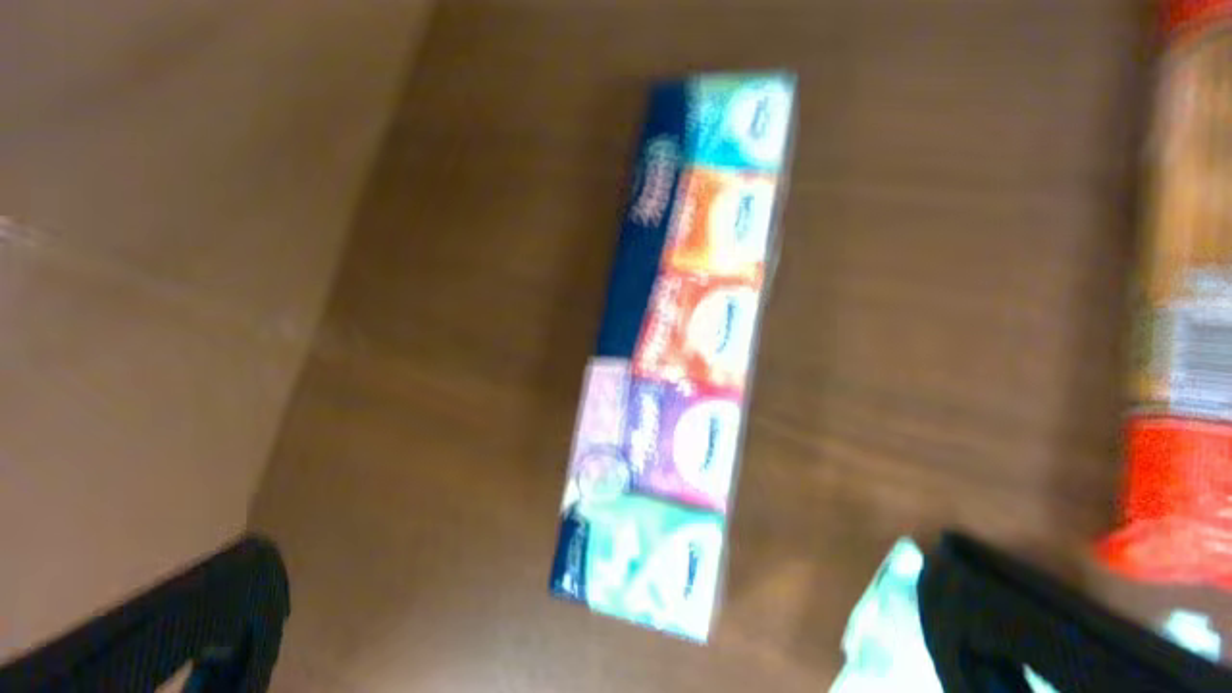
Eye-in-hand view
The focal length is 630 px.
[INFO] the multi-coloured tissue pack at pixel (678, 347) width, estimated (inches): 2.9
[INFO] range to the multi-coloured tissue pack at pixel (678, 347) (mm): 294
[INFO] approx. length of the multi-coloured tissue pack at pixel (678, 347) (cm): 27.0
